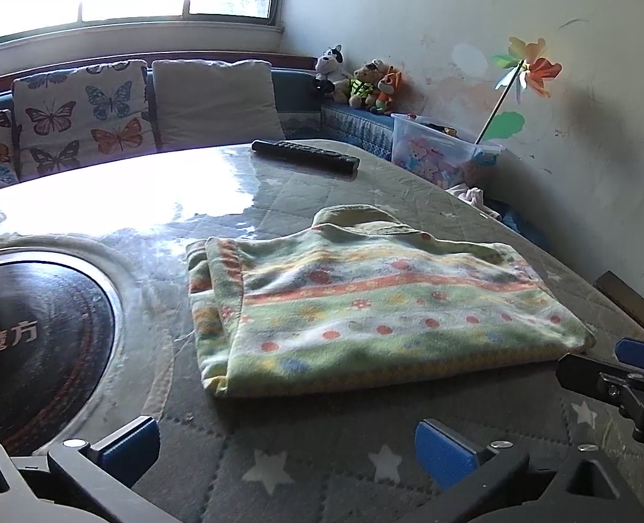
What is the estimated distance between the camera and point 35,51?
1.680 metres

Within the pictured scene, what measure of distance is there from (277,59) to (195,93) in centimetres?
89.2

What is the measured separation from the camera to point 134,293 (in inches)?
10.75

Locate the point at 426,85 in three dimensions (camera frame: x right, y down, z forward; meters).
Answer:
(0.530, -0.900, 1.831)

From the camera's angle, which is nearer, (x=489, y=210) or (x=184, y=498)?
(x=184, y=498)

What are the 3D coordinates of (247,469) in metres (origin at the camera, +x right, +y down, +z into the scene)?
(-0.035, 0.099, 0.170)

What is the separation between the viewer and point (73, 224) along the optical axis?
1.162 feet

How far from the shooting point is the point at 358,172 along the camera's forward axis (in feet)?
1.968

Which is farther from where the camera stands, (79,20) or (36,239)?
(79,20)

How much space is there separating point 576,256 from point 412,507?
157.5 cm

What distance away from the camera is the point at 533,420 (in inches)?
8.83

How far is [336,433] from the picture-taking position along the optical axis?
0.198m

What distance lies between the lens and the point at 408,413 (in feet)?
0.711

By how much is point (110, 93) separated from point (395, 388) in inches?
68.88

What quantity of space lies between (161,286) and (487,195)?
5.381 feet

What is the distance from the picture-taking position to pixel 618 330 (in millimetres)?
352

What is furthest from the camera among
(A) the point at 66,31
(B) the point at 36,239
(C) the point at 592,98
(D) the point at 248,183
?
(A) the point at 66,31

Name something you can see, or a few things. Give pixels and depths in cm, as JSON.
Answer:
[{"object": "small green fleece garment", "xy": [372, 307], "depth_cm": 26.1}, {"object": "black remote", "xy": [305, 156], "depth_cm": 60.1}, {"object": "plastic toy box", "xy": [441, 149], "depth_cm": 153.4}]
